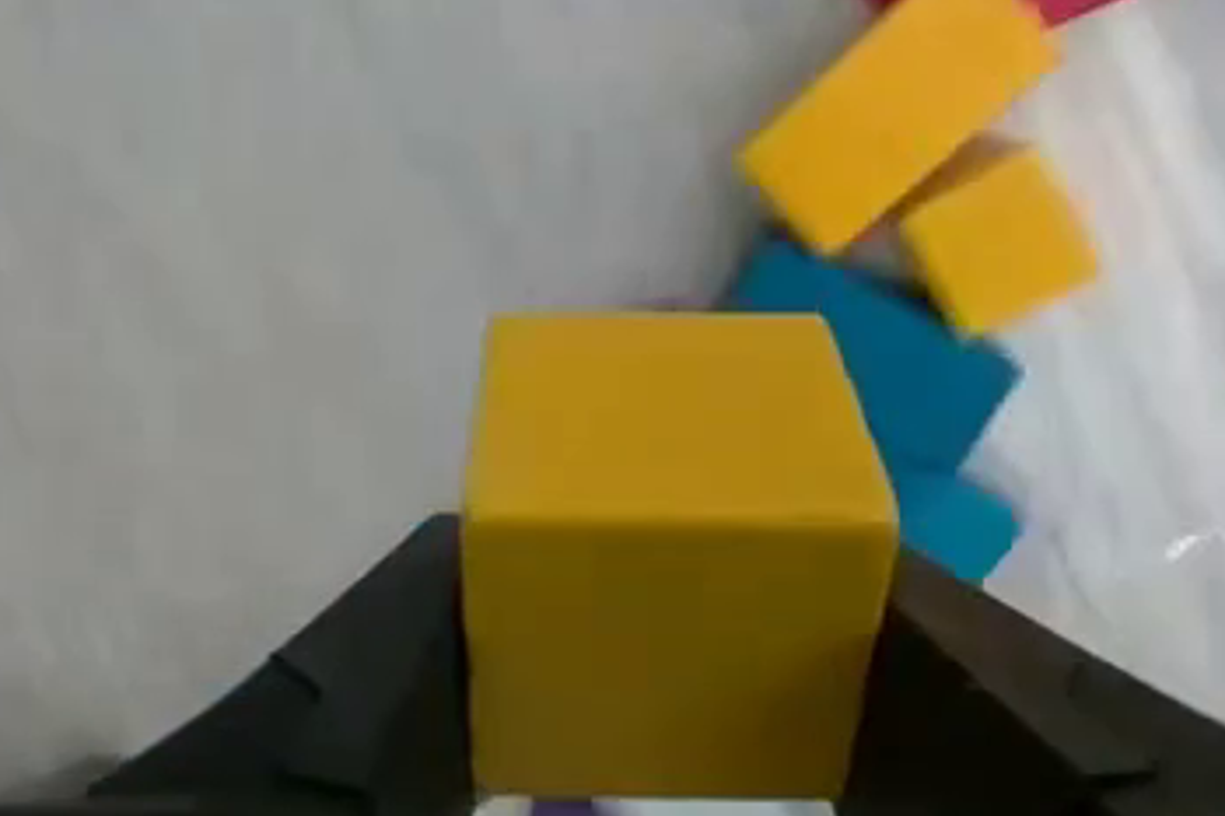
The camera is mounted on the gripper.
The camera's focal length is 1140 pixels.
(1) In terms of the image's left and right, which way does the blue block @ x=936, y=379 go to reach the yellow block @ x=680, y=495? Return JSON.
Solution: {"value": "left"}
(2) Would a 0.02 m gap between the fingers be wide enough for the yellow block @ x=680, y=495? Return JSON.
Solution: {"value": false}
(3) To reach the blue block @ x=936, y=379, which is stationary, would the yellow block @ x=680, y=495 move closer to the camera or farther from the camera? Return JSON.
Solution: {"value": "farther"}
